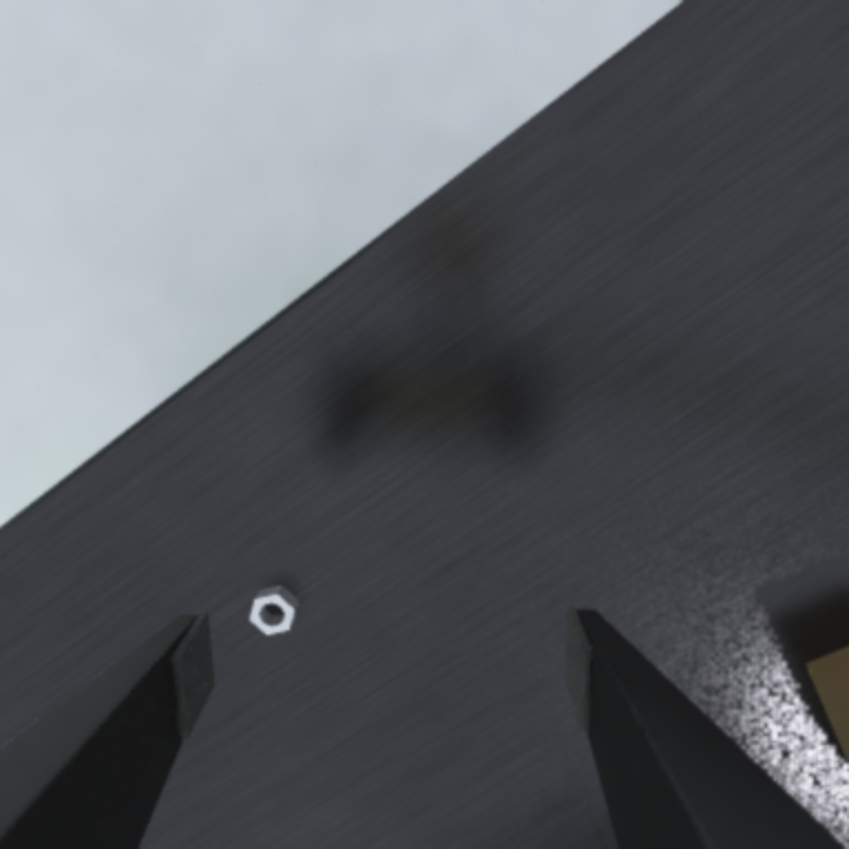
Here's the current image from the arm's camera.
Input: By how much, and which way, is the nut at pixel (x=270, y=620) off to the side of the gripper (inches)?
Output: 1.7 inches to the left.
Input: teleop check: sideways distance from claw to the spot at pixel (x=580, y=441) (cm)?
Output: 5.5 centimetres to the right.
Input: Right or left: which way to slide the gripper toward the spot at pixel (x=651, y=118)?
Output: Right.
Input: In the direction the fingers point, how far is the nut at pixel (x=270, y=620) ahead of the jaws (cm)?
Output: Around 7.6 centimetres.
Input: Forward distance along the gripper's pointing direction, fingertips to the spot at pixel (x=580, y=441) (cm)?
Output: Around 7.6 centimetres.
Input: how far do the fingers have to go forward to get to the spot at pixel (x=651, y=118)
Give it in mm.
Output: Around 76 millimetres.
